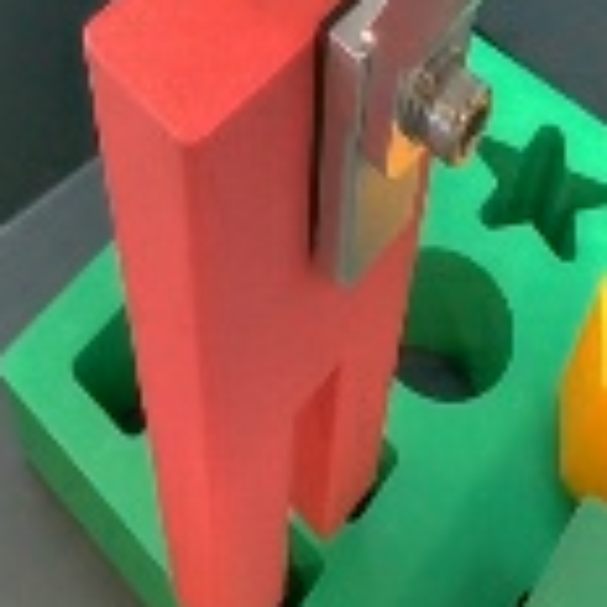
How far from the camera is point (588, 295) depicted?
1.018 feet

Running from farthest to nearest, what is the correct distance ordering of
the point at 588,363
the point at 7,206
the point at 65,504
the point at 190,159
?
the point at 7,206
the point at 65,504
the point at 588,363
the point at 190,159

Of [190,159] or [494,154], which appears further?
[494,154]

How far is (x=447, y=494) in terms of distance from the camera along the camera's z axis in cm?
27.0

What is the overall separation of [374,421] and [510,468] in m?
0.07

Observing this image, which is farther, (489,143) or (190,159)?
(489,143)

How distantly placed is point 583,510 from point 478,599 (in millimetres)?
53

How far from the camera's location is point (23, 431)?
0.30 metres

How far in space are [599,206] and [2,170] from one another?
0.861 ft

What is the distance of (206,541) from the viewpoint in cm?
18.0

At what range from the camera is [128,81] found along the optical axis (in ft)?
0.36

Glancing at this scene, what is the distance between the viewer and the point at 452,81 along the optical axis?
4.47 inches

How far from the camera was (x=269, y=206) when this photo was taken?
0.13 meters

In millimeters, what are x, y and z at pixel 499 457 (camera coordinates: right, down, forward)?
(66, 39, 277)

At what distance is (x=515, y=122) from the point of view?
35.1 cm

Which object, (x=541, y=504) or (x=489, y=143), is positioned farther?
(x=489, y=143)

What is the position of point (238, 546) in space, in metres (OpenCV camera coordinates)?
(-0.015, 0.043, 0.189)

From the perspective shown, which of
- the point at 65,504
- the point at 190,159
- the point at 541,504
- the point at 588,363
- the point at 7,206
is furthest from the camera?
the point at 7,206

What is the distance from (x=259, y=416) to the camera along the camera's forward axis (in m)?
0.16

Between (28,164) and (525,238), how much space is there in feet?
0.74

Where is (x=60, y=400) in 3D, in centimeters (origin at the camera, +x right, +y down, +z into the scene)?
(-8.4, 2.5, 27.6)

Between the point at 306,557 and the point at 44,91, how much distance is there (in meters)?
0.21

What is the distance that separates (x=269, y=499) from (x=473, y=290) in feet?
0.51
